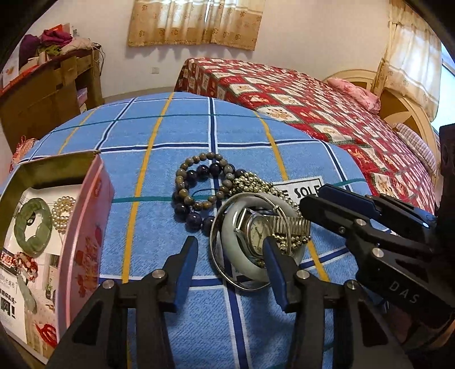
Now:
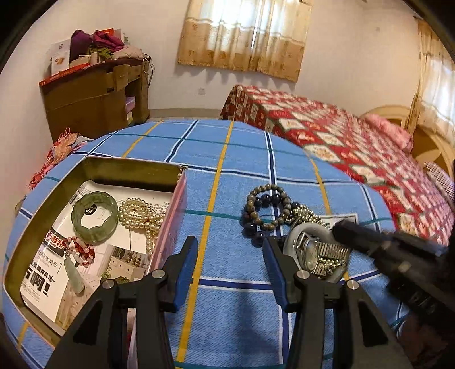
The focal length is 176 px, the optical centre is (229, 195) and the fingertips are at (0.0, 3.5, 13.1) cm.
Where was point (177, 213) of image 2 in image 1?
[94, 206]
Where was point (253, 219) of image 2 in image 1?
[184, 199]
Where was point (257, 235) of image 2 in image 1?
[190, 217]
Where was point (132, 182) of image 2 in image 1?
[65, 179]
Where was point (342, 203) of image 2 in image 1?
[301, 164]
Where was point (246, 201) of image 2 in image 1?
[176, 177]
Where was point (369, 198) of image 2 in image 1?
[335, 157]
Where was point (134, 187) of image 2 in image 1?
[64, 185]
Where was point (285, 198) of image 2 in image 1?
[225, 166]
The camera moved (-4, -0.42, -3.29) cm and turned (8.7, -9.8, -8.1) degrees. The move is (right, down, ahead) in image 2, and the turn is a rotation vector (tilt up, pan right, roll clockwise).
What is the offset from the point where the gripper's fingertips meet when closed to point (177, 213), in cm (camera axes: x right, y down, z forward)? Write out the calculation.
In image 1: (94, 206)
Lens distortion: too large to triangulate
Estimated depth ≈ 15.3 cm
Right of the camera ≈ -4.7 cm
Down from the camera ≈ 1.6 cm
Offset = (right, down, depth) - fingertips = (-4.7, 1.6, 15.3) - (0.0, 3.5, 13.1) = (-4.7, -1.9, 2.2) cm
Between the fingers? no
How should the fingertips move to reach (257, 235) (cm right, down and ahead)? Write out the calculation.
In image 1: (190, 217)
Lens distortion: small
Corrected for the turn = (190, 217) rotated by (-8.7, 9.8, 8.1) degrees = (215, 240)
Disparity in x = 215 - 257 = -42 px
Pixels from centre = 215 - 229 = -14 px
Depth = (focal length × move right - pixels from centre × move ahead) / disparity = (176 × (-4) - (-14) × (-3.29)) / (-42) = (-704 - 46.06) / (-42) = -750.06 / (-42) = 17.9 cm
Right of the camera = (x - centre x) × depth / focal length = (257 - 229) × 17.9 / 176 = 2.8 cm
Down from the camera = (y - centre y) × depth / focal length = (235 - 195) × 17.9 / 176 = 4.1 cm
Offset = (right, down, depth) - fingertips = (2.8, 4.1, 17.9) - (0.0, 3.5, 13.1) = (2.8, 0.6, 4.8) cm
Between the fingers? no
